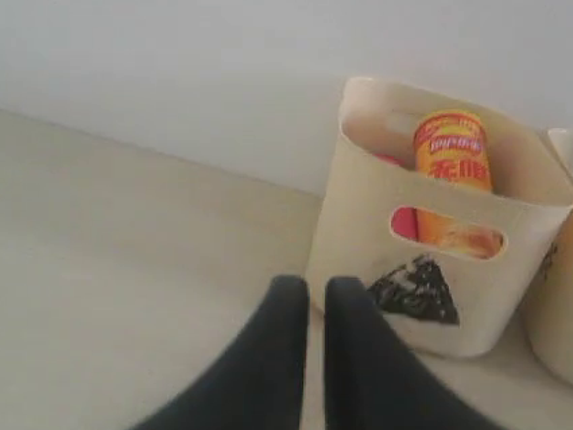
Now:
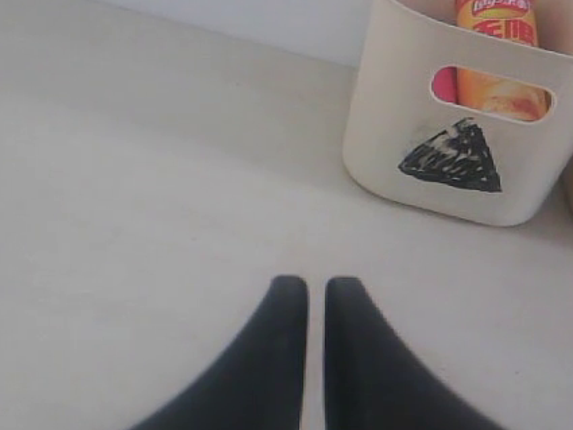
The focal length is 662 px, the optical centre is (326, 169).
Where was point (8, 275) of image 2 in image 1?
out of view
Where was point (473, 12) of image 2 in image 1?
[430, 152]
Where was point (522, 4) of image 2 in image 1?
[475, 146]
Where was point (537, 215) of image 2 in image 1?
[495, 347]
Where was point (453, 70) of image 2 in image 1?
[411, 210]
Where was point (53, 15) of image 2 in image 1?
[29, 146]
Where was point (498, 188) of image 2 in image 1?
[456, 320]
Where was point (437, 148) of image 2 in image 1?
[397, 282]
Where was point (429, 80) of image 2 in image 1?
[389, 217]
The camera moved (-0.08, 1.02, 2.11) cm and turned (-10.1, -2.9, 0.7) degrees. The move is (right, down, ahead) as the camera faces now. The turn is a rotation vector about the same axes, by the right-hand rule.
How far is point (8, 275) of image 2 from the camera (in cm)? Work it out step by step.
In image 1: out of view, so can't triangulate
Depth ≈ 35.6 cm
